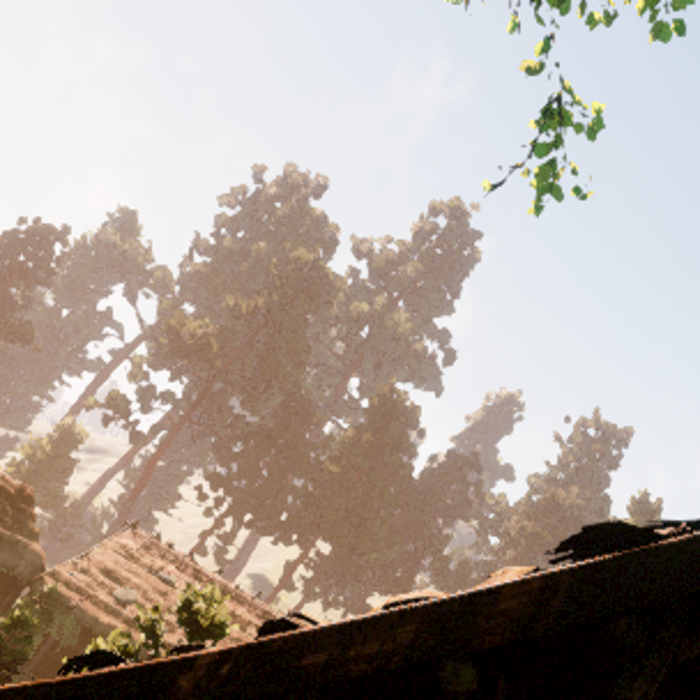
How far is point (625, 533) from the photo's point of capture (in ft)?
14.6

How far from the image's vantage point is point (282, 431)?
62.5 metres

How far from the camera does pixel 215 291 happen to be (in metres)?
78.2

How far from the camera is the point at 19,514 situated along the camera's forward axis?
3223 cm

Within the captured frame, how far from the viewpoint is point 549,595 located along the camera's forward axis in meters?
3.96

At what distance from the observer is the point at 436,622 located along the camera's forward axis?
391 centimetres

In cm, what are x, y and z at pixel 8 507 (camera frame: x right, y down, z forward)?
(-1437, 690, 3179)

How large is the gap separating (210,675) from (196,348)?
57892 millimetres

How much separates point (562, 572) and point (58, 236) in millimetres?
70132

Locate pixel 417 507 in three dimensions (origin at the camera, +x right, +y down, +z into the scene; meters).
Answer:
(6.28, 14.59, 65.43)

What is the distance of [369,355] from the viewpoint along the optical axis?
81287 mm

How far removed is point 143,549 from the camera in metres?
35.5

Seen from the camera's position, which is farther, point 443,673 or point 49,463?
point 49,463

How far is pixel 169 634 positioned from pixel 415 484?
42.8m

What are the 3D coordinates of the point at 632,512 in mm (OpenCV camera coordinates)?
(27513, 15847, 67990)

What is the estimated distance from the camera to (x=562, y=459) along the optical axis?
77251mm

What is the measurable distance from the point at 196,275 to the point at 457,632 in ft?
250

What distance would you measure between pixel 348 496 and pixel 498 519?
21.7 meters

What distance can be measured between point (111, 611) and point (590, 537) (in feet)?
99.8
